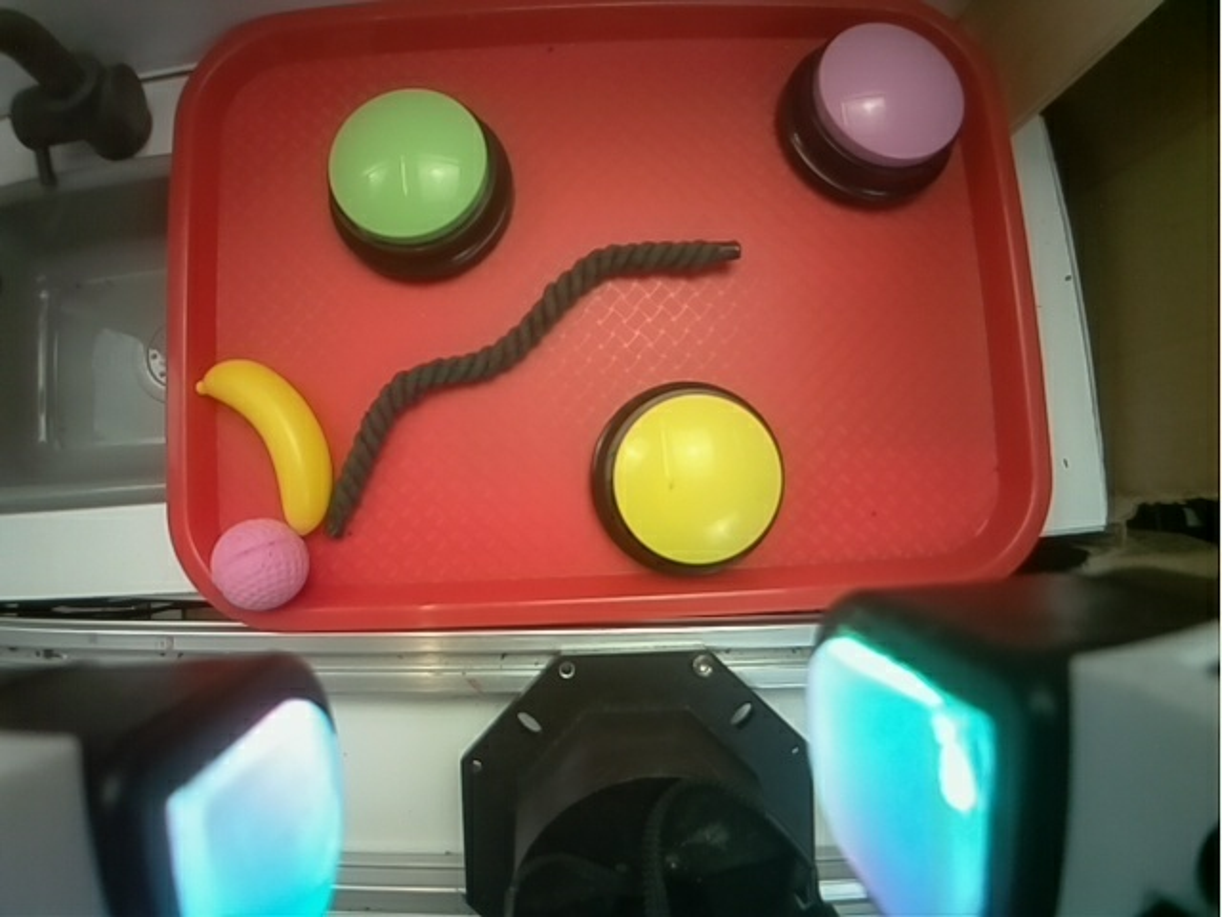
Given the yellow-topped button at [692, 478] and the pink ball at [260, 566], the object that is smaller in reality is the pink ball.
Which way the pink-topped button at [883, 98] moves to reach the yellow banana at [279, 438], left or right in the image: left.
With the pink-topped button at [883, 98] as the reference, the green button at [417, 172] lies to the left in the picture.
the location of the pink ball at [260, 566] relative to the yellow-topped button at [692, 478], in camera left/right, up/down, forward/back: 0.18 m to the left, 0.04 m down and 0.00 m forward
